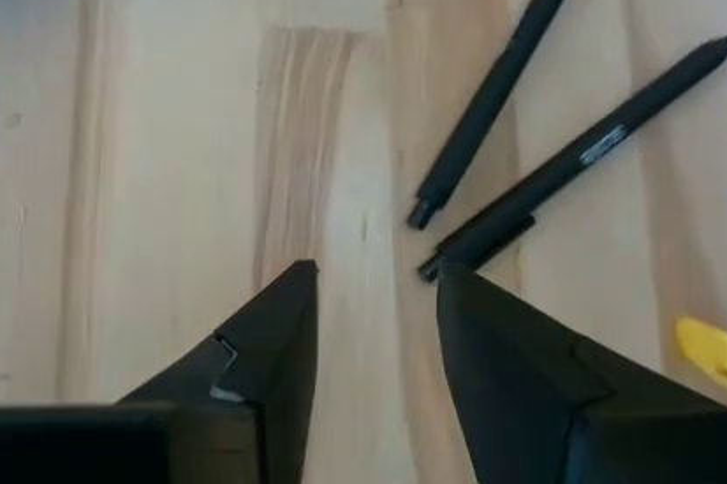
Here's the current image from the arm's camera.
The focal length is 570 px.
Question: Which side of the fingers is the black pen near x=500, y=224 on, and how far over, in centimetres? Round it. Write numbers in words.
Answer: Four centimetres right.

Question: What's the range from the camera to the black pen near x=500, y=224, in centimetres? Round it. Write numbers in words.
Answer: Eighteen centimetres.

